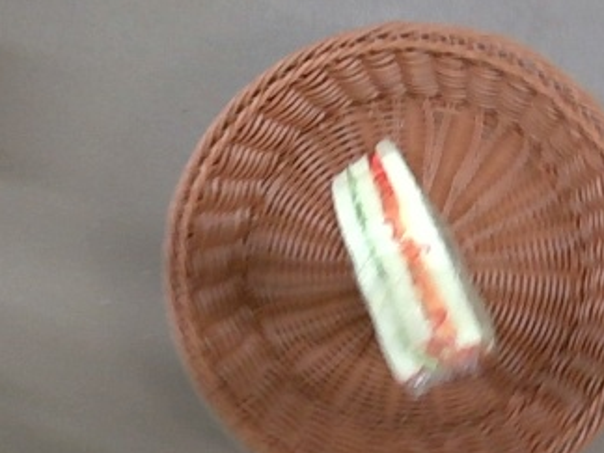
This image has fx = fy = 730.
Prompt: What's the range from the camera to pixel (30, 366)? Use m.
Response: Depth: 0.530 meters.

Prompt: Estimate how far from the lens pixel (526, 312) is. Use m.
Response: Pixel (526, 312) sits about 0.451 meters away.

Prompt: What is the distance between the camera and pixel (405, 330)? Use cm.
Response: It's 35.5 centimeters away.

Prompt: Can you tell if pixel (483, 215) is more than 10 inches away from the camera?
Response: yes

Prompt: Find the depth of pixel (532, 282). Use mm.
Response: Close to 448 millimeters.

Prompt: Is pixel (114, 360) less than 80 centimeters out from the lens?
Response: yes

